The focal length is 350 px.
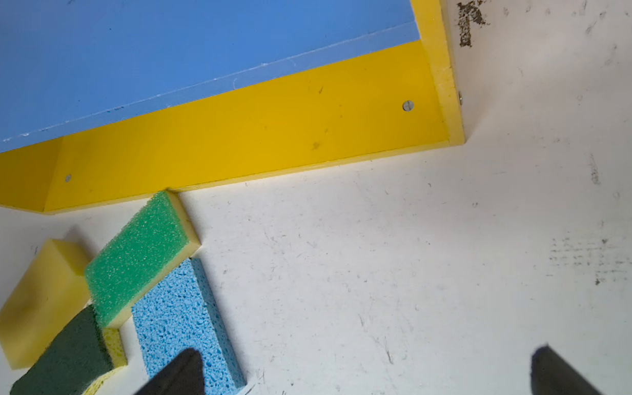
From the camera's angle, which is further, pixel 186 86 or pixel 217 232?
pixel 217 232

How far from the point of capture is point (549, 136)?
0.234m

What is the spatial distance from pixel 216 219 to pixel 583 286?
315 millimetres

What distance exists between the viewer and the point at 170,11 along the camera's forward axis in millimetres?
232

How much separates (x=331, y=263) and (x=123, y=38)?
0.700 ft

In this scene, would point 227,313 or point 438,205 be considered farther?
point 227,313

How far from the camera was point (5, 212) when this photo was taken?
539 millimetres

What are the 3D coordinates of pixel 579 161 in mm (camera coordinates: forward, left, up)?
(221, -189, 23)

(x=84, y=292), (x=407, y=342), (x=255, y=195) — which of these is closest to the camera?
(x=407, y=342)

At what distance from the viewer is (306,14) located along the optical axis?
0.580ft

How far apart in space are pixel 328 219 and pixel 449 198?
105 mm

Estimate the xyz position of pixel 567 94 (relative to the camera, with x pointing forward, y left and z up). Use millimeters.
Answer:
(234, -192, 73)

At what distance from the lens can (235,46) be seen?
0.641ft

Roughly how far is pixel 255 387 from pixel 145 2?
28.2 cm

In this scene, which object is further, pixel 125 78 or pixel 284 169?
pixel 284 169

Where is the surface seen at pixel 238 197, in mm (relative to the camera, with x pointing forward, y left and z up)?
(359, 74, 1)

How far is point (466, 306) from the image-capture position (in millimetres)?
239

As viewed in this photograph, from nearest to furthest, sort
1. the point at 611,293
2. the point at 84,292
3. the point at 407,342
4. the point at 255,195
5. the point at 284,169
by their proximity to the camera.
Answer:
the point at 611,293 < the point at 407,342 < the point at 284,169 < the point at 255,195 < the point at 84,292

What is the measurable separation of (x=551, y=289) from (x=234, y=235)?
0.882 ft

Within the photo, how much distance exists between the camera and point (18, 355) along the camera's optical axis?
41.2 centimetres

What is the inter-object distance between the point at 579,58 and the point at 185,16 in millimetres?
285

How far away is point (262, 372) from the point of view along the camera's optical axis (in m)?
0.302

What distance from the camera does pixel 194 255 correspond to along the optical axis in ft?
1.197
